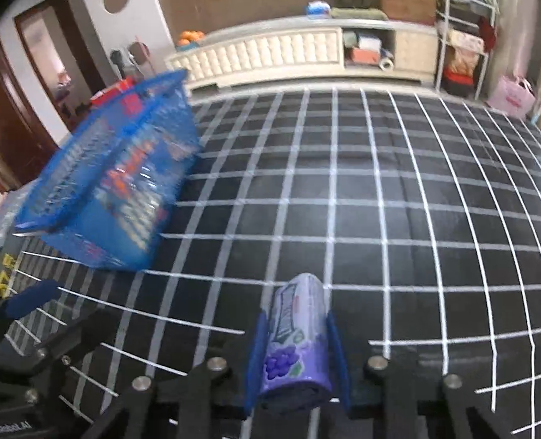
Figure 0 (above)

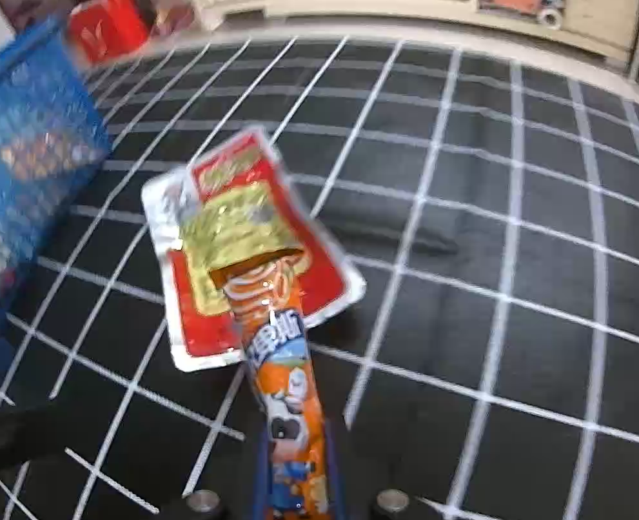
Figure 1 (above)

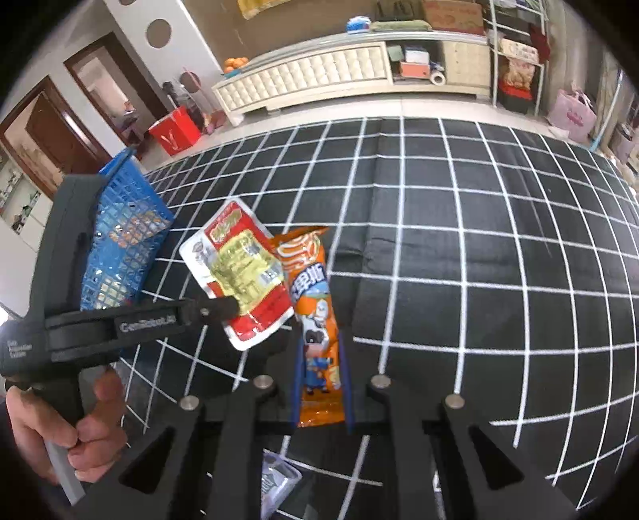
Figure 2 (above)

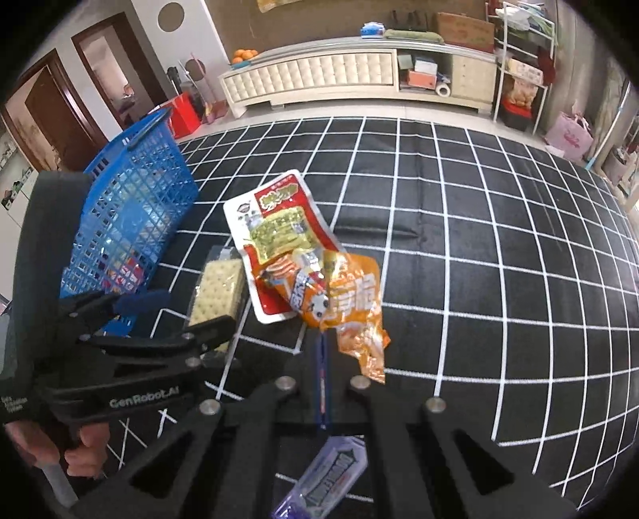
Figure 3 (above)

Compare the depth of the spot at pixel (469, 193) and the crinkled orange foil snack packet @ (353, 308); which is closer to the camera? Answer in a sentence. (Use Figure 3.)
Out of the spot at pixel (469, 193) and the crinkled orange foil snack packet @ (353, 308), closest to the camera is the crinkled orange foil snack packet @ (353, 308).
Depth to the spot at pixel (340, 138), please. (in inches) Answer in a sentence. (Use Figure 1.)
The spot at pixel (340, 138) has a depth from the camera of 9.6 inches.
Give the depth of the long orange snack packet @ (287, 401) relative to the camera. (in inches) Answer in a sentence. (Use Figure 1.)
The picture puts the long orange snack packet @ (287, 401) at a depth of 4.3 inches.
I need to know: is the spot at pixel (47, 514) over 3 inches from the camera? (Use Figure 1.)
yes
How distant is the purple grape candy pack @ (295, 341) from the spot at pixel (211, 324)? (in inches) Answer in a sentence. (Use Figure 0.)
The segment joining the spot at pixel (211, 324) and the purple grape candy pack @ (295, 341) has a length of 5.7 inches.
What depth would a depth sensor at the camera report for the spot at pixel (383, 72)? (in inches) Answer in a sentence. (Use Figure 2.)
The distance between the lens and the spot at pixel (383, 72) is 39.3 inches.
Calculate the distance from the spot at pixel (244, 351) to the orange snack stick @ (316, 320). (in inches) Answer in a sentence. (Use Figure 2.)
The spot at pixel (244, 351) and the orange snack stick @ (316, 320) are 3.7 inches apart.
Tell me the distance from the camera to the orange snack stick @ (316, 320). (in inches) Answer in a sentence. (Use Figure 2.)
Relative to the camera, the orange snack stick @ (316, 320) sits at a depth of 4.4 inches.
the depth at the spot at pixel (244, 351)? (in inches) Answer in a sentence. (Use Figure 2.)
From where the picture was taken, the spot at pixel (244, 351) is about 7.0 inches away.
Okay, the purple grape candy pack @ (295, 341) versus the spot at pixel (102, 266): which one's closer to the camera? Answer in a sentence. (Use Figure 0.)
Depth-wise, of the purple grape candy pack @ (295, 341) and the spot at pixel (102, 266), the nearer is the purple grape candy pack @ (295, 341).
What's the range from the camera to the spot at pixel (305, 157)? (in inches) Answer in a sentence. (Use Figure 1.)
The range from the camera to the spot at pixel (305, 157) is 9.4 inches.
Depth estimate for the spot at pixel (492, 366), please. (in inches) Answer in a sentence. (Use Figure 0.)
From where the picture was taken, the spot at pixel (492, 366) is about 4.9 inches away.
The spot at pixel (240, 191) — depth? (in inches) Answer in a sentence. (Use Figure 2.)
The scene depth at the spot at pixel (240, 191) is 11.0 inches.
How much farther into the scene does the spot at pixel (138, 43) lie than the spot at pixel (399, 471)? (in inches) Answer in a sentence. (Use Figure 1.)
The additional distance from the camera to the spot at pixel (138, 43), beyond the spot at pixel (399, 471), is 61.9 inches.
